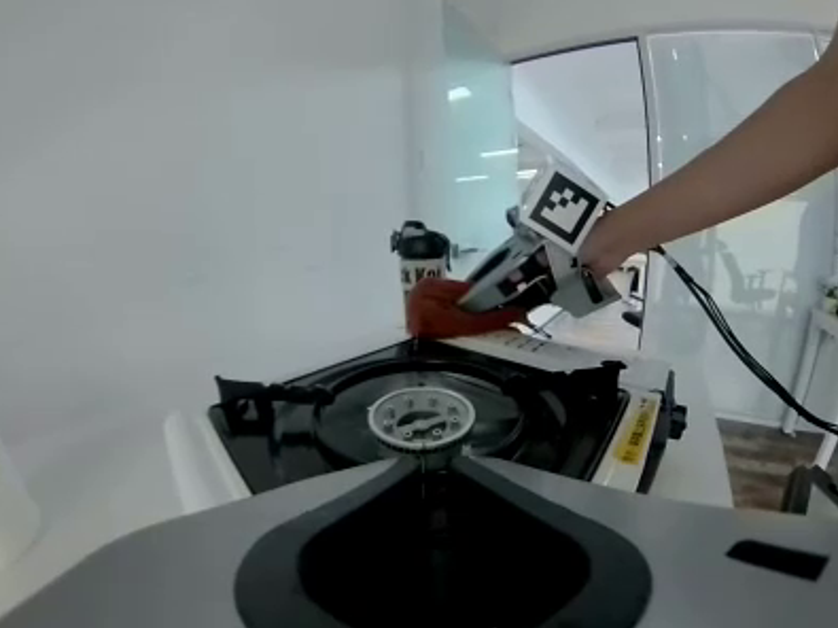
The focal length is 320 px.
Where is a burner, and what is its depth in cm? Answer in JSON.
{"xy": [431, 416], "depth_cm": 20.0}
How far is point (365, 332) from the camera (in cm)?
121.2
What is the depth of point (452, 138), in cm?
150.9
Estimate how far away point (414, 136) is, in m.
1.309
